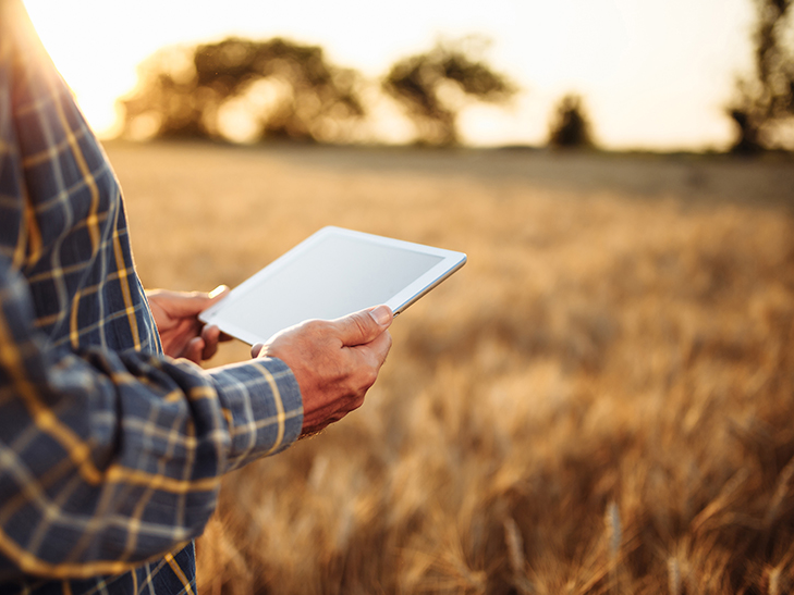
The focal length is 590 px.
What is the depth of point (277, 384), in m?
0.356
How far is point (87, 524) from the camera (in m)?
0.282
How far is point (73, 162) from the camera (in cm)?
31.8
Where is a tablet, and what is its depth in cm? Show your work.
Pixel: (331, 283)
Edge pixels: (198, 315), (464, 255)
Size in pixels = sqrt((464 - 198)**2 + (315 - 255)**2) = 273 px
True size ~ 25.0 cm
Depth = focal length * true size / size in pixels = 590 * 25.0 / 273 = 54.0 cm
